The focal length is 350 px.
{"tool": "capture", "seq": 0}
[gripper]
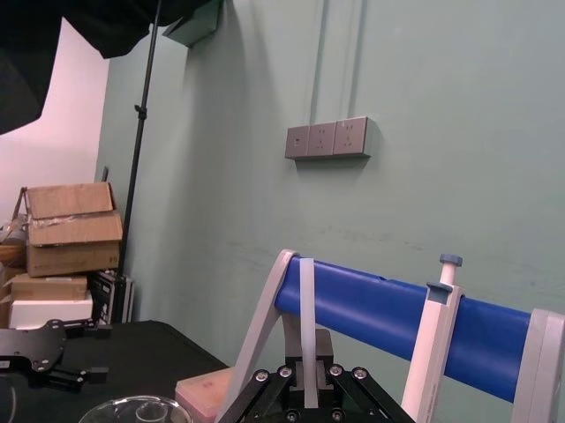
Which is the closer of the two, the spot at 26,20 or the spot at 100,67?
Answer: spot at 26,20
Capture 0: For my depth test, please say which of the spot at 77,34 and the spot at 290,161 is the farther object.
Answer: spot at 77,34
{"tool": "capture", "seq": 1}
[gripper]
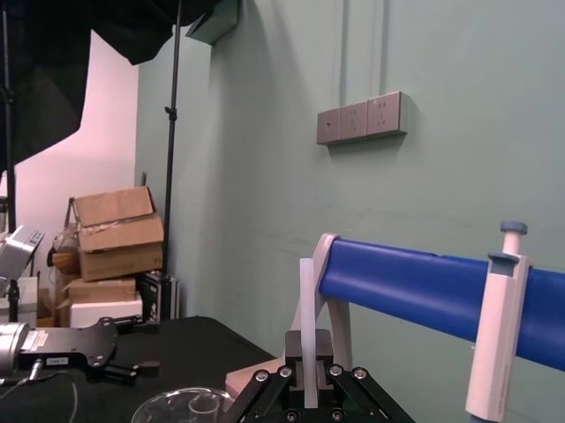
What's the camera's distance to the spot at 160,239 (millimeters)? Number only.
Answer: 1830
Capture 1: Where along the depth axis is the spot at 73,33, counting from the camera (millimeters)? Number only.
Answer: 1169
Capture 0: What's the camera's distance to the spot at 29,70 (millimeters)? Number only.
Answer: 1122
